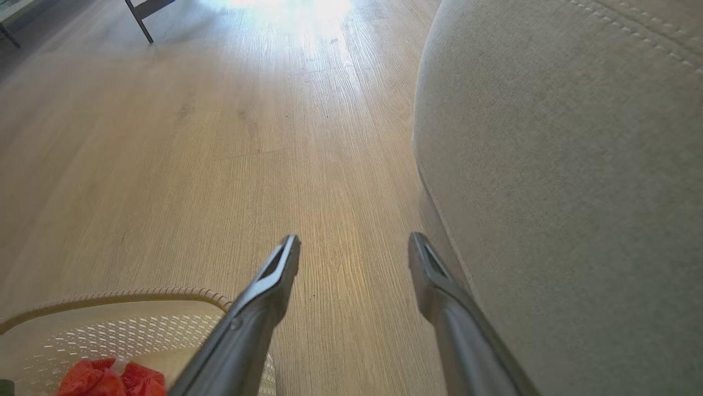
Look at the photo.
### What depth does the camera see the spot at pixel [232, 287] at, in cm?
40.2 centimetres.

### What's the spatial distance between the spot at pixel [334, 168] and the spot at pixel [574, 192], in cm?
42.2 centimetres.

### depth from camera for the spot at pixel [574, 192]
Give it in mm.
129 millimetres.

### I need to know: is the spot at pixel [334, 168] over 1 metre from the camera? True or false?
False.

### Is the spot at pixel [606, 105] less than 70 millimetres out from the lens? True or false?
False.

